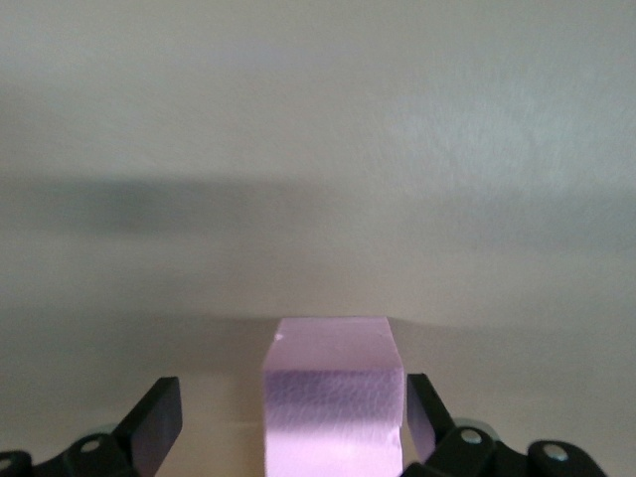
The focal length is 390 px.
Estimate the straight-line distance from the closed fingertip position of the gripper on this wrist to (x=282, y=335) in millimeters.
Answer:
31

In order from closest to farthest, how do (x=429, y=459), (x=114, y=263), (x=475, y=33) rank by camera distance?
(x=429, y=459)
(x=475, y=33)
(x=114, y=263)

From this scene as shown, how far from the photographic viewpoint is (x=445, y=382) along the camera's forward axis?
223 mm

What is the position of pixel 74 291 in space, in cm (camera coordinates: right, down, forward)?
(-14.3, 3.0, 22.1)

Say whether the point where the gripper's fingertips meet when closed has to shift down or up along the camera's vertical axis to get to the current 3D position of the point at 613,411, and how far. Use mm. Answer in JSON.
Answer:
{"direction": "down", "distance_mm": 40}

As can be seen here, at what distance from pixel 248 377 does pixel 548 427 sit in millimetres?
179

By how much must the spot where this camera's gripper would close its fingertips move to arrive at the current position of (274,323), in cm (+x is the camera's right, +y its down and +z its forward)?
(-1.5, -1.2, 5.6)

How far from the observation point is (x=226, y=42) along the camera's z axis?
0.637 feet

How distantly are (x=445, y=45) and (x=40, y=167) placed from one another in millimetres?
224

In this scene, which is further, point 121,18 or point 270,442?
point 121,18

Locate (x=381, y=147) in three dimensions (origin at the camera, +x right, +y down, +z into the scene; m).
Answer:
(0.032, -0.048, 0.201)

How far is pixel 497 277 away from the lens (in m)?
0.21

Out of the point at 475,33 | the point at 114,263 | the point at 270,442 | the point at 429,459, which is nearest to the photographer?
the point at 429,459

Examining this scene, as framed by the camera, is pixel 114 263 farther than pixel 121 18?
Yes

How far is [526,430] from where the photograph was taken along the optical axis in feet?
0.74

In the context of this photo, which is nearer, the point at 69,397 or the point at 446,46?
the point at 446,46

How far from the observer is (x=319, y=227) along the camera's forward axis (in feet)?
0.69

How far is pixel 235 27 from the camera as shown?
19.3 cm

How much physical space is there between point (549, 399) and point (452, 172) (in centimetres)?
14.5

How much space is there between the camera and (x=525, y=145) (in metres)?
0.20

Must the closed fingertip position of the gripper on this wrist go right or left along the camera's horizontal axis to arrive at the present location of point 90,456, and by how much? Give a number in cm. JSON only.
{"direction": "left", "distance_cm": 4.8}

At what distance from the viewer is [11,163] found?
0.21 m

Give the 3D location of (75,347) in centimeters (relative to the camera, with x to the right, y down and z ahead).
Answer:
(-14.5, 6.4, 22.6)

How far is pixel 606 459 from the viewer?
22.7 cm

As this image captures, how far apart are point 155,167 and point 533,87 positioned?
0.658 ft

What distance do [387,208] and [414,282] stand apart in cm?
4.4

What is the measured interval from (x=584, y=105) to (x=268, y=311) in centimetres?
19.8
